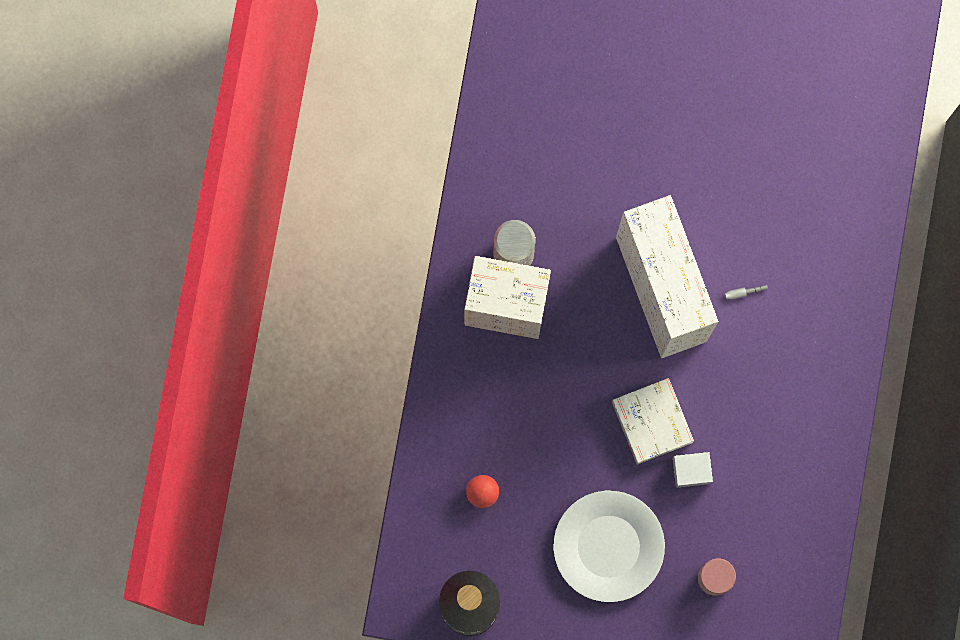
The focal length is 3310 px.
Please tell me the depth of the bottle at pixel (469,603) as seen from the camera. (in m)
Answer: 4.00
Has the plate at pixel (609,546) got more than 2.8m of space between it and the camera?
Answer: yes
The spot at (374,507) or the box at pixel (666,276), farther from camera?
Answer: spot at (374,507)
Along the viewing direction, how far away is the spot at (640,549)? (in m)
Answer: 4.31
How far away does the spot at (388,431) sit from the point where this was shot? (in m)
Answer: 5.23
